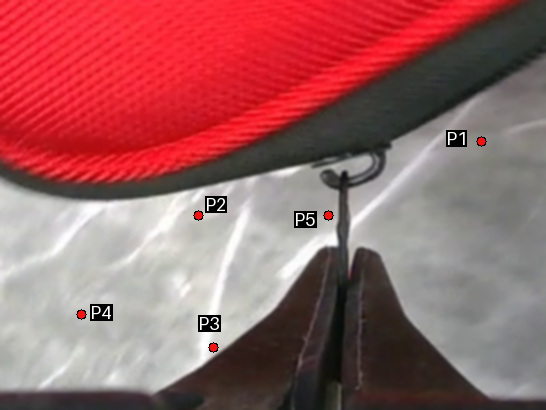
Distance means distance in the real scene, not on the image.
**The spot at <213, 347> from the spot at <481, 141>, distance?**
My estimate is 101 mm.

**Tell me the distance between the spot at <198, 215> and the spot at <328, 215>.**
The distance is about 38 mm.

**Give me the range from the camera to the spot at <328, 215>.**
213 mm, roughly.

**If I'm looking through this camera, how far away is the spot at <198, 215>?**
219 mm or so.

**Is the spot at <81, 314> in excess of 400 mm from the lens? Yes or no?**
No

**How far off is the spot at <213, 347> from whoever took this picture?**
Close to 227 mm.

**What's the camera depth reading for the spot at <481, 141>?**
It's 201 mm away.

